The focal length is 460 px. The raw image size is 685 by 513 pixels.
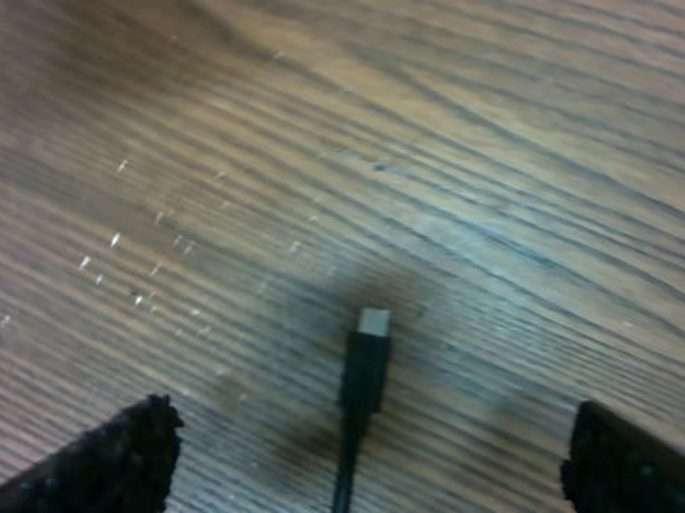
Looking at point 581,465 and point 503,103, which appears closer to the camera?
point 581,465

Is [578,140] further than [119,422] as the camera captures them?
Yes

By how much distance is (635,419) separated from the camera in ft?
0.396

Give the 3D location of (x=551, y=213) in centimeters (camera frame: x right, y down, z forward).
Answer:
(6.2, -1.3, 13.1)

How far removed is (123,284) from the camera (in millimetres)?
140

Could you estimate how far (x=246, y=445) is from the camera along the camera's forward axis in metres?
0.130

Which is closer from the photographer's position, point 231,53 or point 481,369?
point 481,369

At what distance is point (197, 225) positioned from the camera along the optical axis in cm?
14.0

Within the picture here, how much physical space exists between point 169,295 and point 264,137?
55 millimetres

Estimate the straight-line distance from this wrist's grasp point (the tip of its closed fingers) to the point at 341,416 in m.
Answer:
0.036

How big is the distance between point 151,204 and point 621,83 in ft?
0.485

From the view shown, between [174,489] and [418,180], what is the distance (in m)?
0.110

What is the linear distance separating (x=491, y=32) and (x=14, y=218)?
157 millimetres

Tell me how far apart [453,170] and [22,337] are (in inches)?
5.30

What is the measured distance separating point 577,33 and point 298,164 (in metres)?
0.097

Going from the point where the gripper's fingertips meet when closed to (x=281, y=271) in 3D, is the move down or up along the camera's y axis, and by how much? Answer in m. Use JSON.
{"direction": "up", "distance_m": 0.030}

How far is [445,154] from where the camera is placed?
0.137 meters

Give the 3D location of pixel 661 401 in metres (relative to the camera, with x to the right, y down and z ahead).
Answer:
(0.089, 0.040, 0.121)

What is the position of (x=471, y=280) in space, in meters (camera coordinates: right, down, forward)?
(0.037, 0.007, 0.131)

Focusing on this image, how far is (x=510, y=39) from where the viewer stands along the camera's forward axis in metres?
0.140

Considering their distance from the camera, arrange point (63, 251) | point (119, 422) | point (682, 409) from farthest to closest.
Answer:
point (63, 251) > point (682, 409) > point (119, 422)

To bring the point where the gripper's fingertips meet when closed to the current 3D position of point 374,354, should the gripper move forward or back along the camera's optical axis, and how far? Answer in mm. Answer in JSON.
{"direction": "forward", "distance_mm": 34}

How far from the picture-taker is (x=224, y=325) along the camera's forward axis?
5.32 inches

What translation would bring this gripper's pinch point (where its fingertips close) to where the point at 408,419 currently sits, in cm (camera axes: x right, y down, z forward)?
(1.1, 1.1, 3.2)

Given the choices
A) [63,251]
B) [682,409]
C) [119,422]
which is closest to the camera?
[119,422]

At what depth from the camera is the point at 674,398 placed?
0.395 feet

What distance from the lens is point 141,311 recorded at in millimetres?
138
